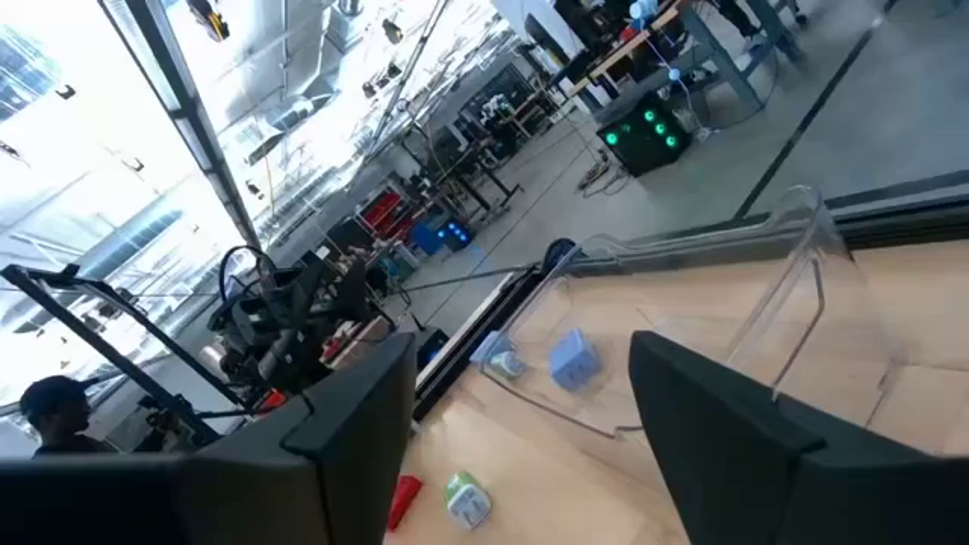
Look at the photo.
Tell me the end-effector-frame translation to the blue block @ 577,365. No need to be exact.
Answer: right 9 centimeters; down 21 centimeters; forward 34 centimeters
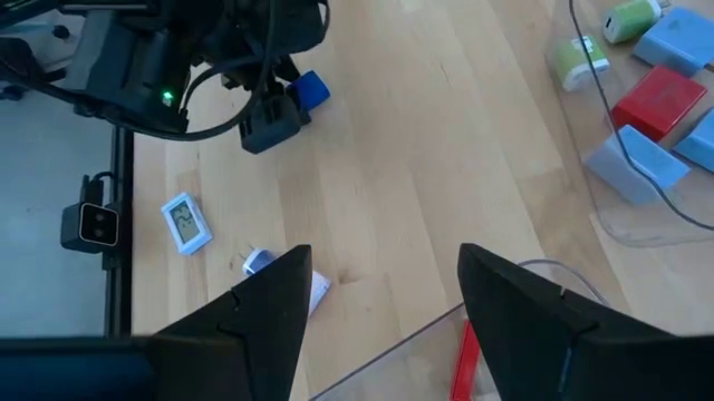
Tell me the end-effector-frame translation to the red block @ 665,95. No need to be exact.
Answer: right 26 centimeters; up 3 centimeters; forward 23 centimeters
